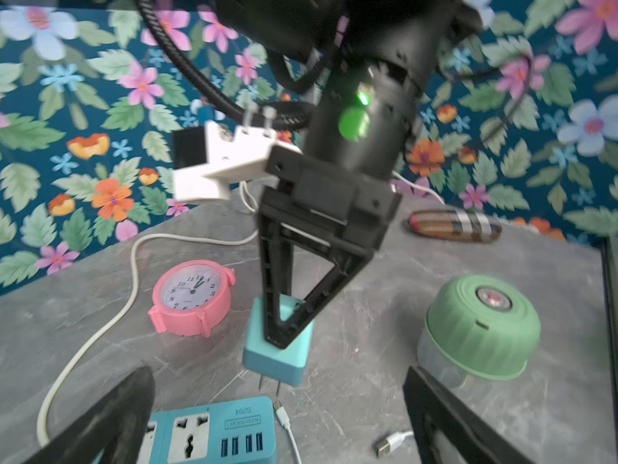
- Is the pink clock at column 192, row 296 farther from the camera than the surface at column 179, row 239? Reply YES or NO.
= NO
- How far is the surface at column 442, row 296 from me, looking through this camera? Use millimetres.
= 285
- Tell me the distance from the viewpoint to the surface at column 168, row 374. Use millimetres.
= 294
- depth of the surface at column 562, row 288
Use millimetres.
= 439
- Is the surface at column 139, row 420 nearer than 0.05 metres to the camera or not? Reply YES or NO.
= NO
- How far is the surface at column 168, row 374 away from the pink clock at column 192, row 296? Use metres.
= 0.092
